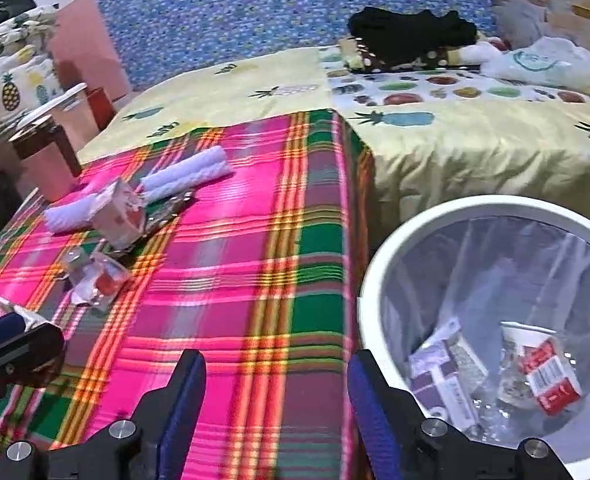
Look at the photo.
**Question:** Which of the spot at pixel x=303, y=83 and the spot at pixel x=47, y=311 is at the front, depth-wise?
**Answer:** the spot at pixel x=47, y=311

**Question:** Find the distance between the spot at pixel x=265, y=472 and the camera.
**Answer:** 154 mm

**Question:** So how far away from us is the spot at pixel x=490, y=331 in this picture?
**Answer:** 312 mm

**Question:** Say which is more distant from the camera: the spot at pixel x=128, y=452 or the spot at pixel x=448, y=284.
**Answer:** the spot at pixel x=448, y=284

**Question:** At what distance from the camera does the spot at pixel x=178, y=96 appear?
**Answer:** 1181 mm

